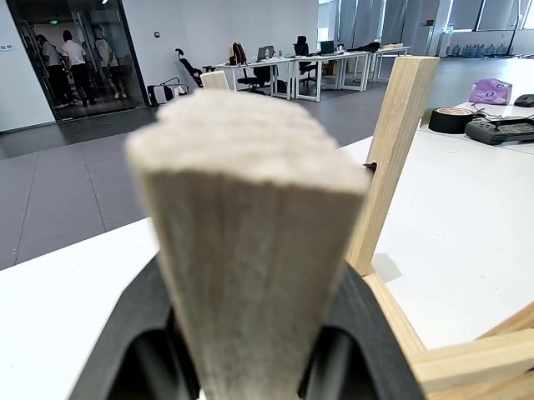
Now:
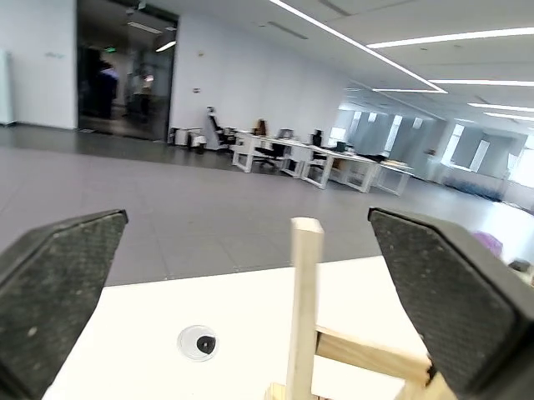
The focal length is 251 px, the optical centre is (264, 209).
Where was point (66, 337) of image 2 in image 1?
on the gripper
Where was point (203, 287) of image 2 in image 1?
hidden
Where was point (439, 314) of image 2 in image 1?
on the gripper
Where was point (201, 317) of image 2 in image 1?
hidden
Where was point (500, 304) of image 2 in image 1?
on the gripper
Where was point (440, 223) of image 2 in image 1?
moved
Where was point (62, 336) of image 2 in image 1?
on the gripper
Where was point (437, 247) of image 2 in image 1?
on the gripper
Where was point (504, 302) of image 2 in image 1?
on the gripper
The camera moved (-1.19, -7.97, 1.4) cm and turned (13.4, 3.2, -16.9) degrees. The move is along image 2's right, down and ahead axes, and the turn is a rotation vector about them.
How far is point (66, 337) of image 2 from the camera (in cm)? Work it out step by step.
In image 1: it moves with the camera, so can't triangulate
Estimated depth ≈ 6.2 cm
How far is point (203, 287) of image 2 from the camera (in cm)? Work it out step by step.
In image 1: hidden, so can't triangulate
Estimated depth ≈ 46.8 cm
